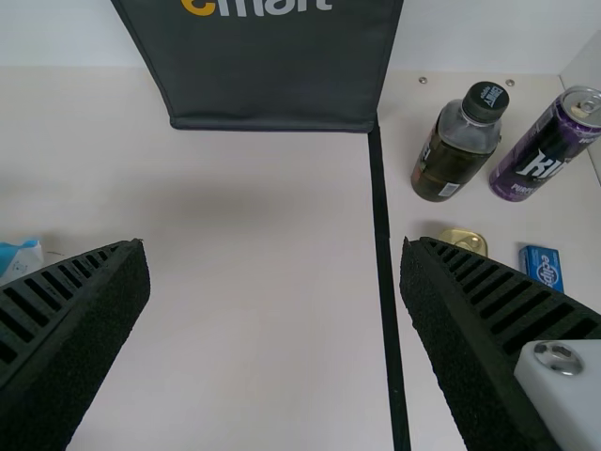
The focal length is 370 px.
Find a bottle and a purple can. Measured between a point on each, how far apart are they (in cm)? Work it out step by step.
Bottle: at (464, 136), depth ≈ 38.4 cm
Purple can: at (566, 129), depth ≈ 36.8 cm
Offset in the image plane ≈ 9.7 cm
Depth offset = 38.4 − 36.8 = 1.6 cm
Total distance = √(offset in the image plane² + depth offset²) = √(9.7² + 1.6²) = 9.8 cm
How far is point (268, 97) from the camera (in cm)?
49.4
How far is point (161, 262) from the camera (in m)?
0.458
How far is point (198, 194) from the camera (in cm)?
49.8
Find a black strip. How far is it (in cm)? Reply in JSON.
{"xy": [377, 163], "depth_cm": 52.3}
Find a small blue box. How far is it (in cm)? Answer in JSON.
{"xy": [539, 262], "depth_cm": 43.2}
